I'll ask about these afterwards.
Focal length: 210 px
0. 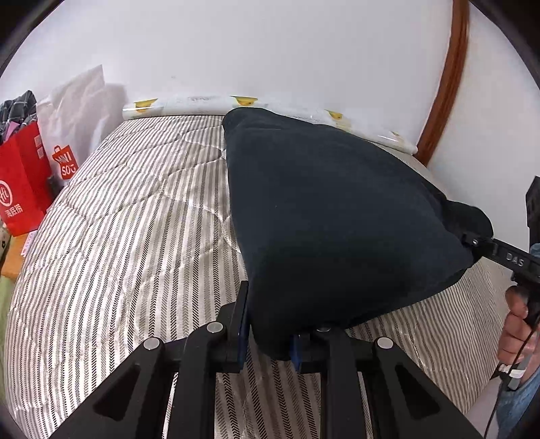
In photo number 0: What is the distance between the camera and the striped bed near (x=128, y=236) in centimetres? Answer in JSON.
{"estimate_cm": 15.9}
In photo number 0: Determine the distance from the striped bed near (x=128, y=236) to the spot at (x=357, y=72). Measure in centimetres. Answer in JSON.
{"estimate_cm": 65.9}
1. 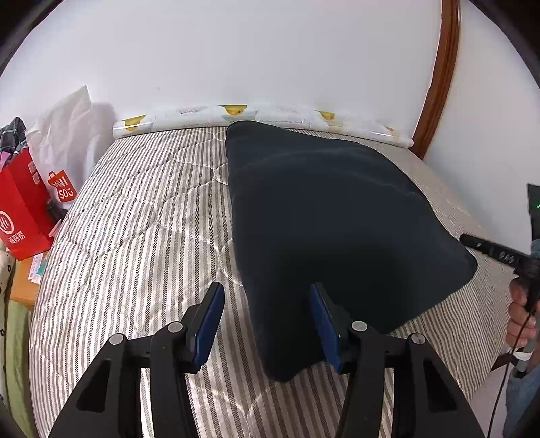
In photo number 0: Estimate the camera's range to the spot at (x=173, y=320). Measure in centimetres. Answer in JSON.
{"estimate_cm": 12.1}
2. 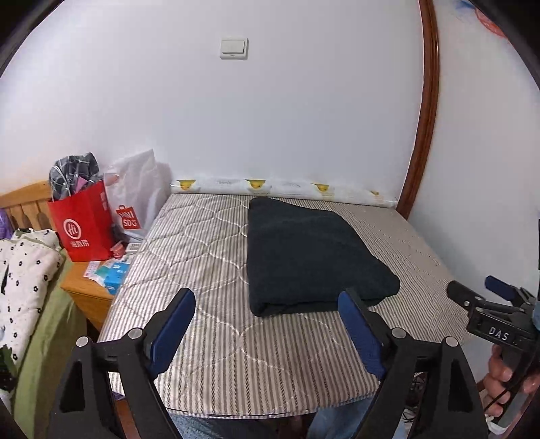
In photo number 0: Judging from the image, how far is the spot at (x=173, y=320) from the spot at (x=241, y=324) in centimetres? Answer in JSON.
{"estimate_cm": 6.9}
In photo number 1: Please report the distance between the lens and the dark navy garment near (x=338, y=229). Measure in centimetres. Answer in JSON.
{"estimate_cm": 18.7}
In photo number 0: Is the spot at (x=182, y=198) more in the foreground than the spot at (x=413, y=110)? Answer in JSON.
{"estimate": true}
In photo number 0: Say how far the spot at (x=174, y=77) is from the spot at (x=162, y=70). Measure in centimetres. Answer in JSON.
{"estimate_cm": 4.0}
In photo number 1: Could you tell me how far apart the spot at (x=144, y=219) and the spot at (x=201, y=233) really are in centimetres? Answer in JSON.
{"estimate_cm": 7.9}
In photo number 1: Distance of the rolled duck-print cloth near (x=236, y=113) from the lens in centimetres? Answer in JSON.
{"estimate_cm": 42.8}
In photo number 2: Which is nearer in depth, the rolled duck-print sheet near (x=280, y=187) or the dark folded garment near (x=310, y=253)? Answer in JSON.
{"estimate": "dark folded garment"}
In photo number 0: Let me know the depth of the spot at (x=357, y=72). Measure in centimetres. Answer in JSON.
{"estimate_cm": 41.9}
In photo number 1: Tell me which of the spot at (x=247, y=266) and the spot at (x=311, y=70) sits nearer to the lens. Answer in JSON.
{"estimate": "spot at (x=247, y=266)"}
